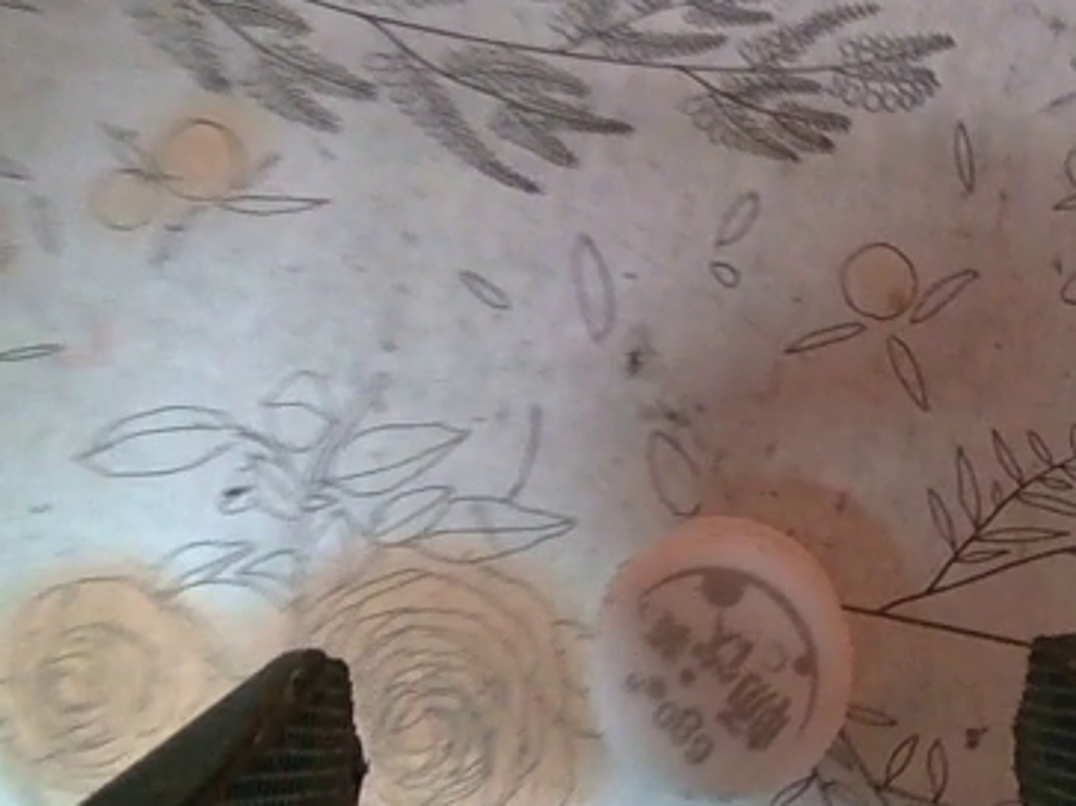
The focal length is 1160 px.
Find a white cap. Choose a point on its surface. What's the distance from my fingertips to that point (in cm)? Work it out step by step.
Where the fingertips would meet: pixel (689, 699), depth ≈ 9.6 cm
White cap: pixel (724, 650), depth ≈ 12.5 cm
Forward = object depth - fingertip depth = 12.5 - 9.6 = 2.9 cm
Right of the fingertips ≈ 0.4 cm
Down from the fingertips ≈ 0.5 cm
Straight-line distance = √(forward² + right² + down²) = √(2.9² + 0.4² + 0.5²) = 3.0 cm
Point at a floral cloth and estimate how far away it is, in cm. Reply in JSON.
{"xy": [603, 37], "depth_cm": 14.7}
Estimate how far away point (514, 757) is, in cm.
13.7
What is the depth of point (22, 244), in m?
0.151
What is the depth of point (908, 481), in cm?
13.6
